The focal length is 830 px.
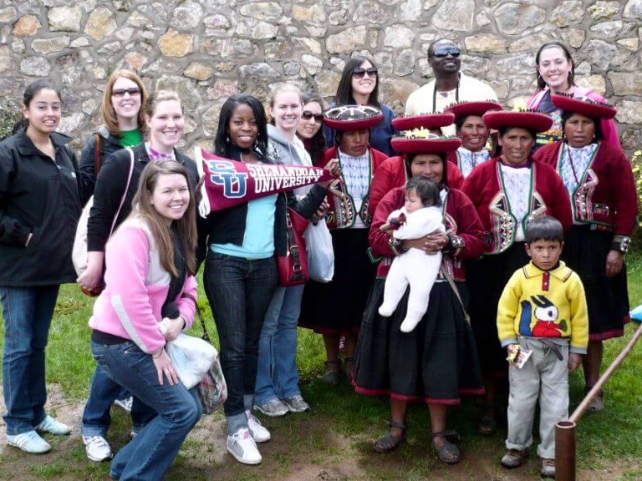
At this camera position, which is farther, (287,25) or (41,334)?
(287,25)

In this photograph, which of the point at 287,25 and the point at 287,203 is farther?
the point at 287,25

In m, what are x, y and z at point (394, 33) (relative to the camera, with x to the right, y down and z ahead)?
(0.74, -2.07, 8.30)

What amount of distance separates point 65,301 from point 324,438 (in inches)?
124

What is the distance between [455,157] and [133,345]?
2.25 meters

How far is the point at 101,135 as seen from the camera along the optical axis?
14.2 feet

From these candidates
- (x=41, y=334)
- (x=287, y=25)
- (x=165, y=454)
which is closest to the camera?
(x=165, y=454)

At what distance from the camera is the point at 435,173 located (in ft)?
14.0

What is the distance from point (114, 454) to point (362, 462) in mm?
1271

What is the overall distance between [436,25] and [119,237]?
553 centimetres

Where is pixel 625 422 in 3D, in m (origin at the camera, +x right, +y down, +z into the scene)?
(1.67, 1.00, 4.57)

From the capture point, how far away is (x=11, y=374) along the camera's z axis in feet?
13.6

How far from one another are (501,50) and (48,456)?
5804 mm

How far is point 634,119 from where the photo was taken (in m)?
7.91

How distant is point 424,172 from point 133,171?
57.6 inches

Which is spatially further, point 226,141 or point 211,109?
point 211,109

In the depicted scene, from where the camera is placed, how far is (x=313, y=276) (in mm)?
4602

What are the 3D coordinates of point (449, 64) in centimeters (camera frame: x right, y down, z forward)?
(83, -114, 541)

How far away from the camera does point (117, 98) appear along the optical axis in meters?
4.31

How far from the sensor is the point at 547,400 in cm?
401

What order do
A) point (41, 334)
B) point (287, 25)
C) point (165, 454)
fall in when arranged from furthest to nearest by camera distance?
point (287, 25) > point (41, 334) > point (165, 454)

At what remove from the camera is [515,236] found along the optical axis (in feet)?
14.2

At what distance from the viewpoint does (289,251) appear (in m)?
4.28
